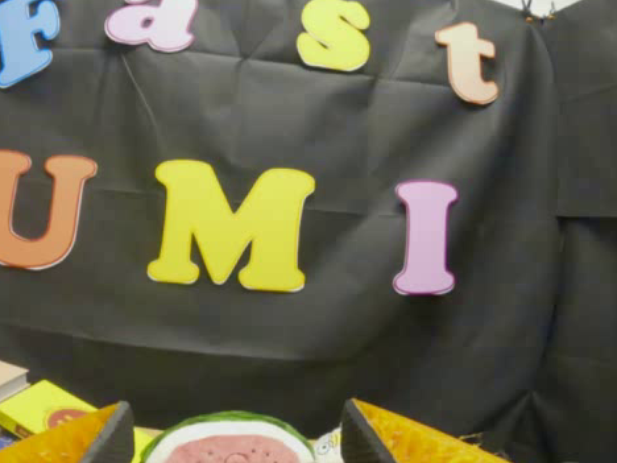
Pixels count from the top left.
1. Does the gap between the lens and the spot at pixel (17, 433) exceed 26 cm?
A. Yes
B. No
A. Yes
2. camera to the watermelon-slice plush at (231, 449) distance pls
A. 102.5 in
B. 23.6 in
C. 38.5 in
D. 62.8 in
B. 23.6 in
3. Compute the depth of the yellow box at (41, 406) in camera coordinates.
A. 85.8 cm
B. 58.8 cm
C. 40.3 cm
B. 58.8 cm
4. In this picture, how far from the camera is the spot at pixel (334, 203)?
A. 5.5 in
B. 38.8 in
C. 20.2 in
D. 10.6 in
B. 38.8 in
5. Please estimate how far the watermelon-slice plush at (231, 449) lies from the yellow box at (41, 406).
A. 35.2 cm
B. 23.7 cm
A. 35.2 cm
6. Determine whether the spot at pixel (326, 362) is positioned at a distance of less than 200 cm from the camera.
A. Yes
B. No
A. Yes
